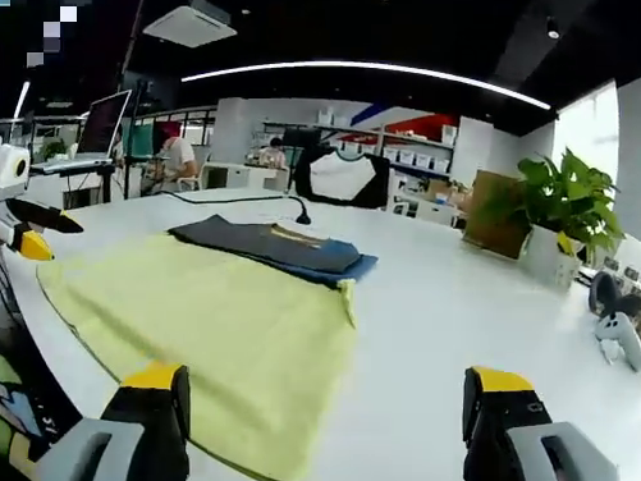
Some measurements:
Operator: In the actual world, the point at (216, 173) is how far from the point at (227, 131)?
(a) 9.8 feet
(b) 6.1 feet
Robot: a
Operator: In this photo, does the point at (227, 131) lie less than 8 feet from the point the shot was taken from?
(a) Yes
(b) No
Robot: b
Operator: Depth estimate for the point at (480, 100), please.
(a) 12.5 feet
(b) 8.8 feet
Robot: a
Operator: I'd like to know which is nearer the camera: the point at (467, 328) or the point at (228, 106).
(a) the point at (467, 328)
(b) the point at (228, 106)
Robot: a
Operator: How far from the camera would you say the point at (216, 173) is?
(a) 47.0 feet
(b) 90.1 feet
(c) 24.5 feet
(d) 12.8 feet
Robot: d
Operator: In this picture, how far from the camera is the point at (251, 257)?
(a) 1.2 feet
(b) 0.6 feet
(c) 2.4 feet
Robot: a
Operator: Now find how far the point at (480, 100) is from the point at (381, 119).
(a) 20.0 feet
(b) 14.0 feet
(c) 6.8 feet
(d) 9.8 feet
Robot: c
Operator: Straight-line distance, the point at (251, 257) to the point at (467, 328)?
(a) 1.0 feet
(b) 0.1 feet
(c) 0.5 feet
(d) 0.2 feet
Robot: a
